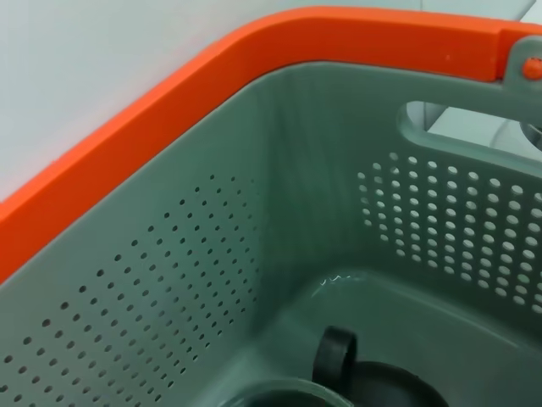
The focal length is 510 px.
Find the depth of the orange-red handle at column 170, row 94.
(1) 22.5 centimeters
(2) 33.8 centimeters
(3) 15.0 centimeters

1

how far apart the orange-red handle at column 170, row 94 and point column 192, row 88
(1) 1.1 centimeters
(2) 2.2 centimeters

1

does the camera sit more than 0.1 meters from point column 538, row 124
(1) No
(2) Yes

2

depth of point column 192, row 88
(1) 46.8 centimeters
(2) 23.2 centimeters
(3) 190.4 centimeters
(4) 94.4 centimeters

2

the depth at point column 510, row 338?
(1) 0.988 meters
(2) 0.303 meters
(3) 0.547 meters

2

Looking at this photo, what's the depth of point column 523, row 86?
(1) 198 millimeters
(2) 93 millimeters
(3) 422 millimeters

1

